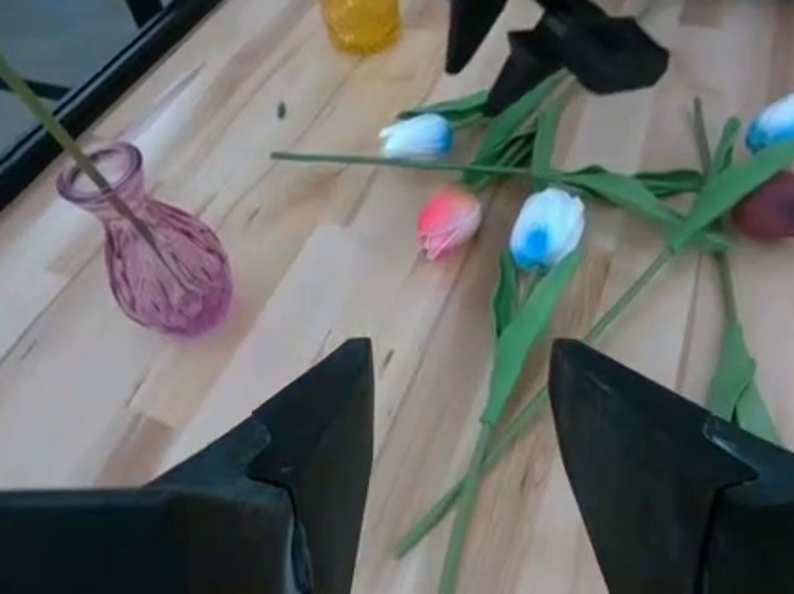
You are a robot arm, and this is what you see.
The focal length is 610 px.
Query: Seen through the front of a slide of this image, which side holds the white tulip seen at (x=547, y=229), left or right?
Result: right
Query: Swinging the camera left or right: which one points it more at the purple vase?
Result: left
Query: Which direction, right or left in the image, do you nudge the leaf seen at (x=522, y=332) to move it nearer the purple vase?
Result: left
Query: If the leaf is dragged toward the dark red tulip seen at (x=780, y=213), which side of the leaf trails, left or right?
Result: left
